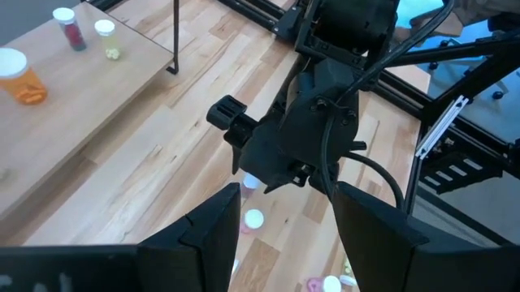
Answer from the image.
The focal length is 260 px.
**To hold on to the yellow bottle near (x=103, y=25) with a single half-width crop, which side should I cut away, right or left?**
right

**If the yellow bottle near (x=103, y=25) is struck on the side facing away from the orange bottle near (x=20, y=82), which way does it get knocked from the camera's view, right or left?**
left

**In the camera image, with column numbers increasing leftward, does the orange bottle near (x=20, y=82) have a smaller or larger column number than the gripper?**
larger

